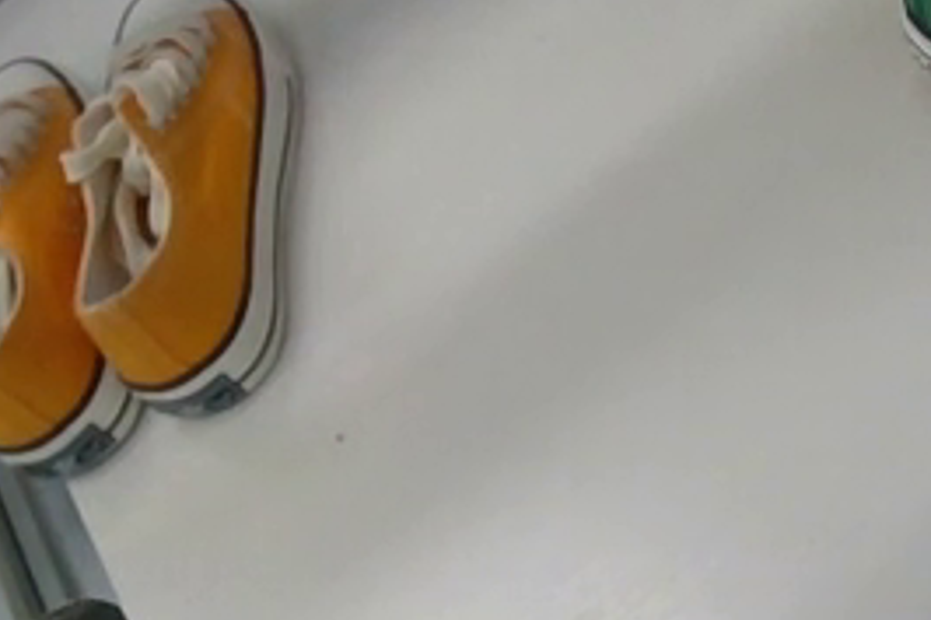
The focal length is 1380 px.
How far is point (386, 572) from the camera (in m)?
0.476
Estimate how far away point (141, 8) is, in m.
0.651
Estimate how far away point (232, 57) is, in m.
0.610
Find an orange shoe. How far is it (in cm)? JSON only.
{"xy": [176, 159], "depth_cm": 54.9}
